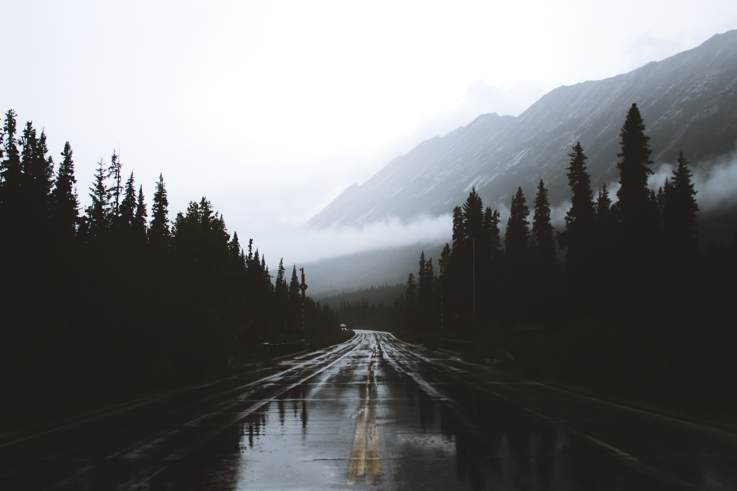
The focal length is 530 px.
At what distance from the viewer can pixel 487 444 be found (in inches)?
356

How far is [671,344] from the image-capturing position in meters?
14.7

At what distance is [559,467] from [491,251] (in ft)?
243

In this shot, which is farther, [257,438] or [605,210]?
[605,210]

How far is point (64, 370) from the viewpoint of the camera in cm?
1400

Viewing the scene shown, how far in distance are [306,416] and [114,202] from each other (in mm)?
40047

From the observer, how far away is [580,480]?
6.80 m

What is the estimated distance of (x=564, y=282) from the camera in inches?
2795

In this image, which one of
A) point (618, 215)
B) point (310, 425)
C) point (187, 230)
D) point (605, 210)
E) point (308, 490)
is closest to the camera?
point (308, 490)

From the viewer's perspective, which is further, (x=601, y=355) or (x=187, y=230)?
(x=187, y=230)

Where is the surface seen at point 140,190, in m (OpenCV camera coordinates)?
(-25.62, -6.14, 59.47)

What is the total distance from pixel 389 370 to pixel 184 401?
1313cm

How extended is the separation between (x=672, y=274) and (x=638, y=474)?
66.1ft

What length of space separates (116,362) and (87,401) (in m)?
2.81

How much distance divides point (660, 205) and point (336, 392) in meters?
74.5

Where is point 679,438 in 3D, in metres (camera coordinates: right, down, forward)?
(5.77, 3.57, 9.81)

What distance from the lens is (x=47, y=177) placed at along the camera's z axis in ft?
82.5

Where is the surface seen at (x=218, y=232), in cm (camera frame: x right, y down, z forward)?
(-1065, -90, 3756)

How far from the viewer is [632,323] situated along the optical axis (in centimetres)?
3044

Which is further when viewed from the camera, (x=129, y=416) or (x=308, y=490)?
(x=129, y=416)

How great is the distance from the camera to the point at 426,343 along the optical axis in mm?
63281

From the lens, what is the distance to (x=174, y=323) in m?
21.8

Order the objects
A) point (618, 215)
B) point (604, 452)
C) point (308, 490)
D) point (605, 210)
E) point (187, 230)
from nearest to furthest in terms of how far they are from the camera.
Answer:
point (308, 490) → point (604, 452) → point (187, 230) → point (618, 215) → point (605, 210)
